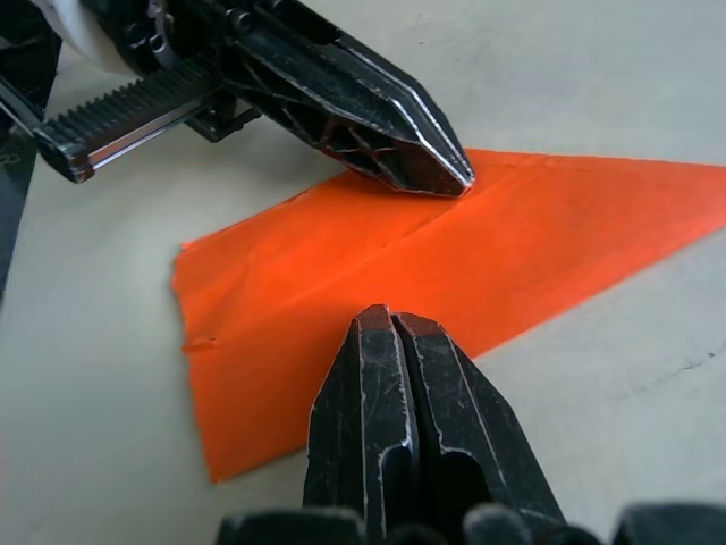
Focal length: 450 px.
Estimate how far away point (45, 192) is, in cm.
17.7
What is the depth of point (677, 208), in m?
0.107
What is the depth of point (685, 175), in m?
0.110
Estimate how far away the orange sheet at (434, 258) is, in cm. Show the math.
Physical size ≈ 13.2 cm
Endpoints: (190, 370), (649, 161)
Apparent size = √((649 − 190)² + (370 − 161)²) = 504 px
Distance from the camera = focal length × physical size / apparent size = 450 × 13.2 / 504 = 11.8 cm
